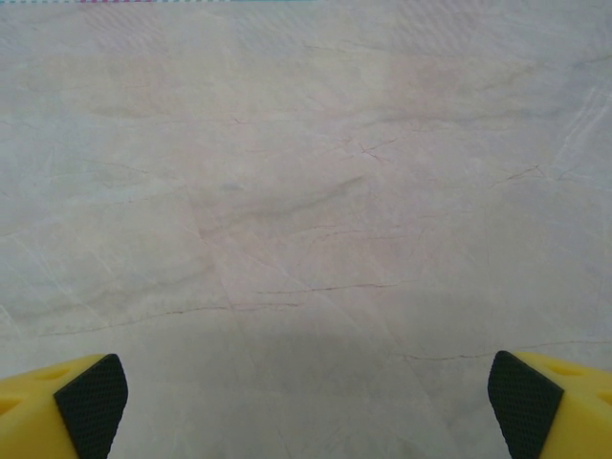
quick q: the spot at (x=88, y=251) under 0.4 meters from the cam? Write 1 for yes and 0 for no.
1
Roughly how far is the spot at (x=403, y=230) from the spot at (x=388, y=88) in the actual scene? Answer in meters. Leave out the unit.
0.128
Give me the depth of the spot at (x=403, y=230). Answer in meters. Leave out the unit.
0.191
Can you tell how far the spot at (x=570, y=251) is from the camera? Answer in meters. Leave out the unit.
0.181
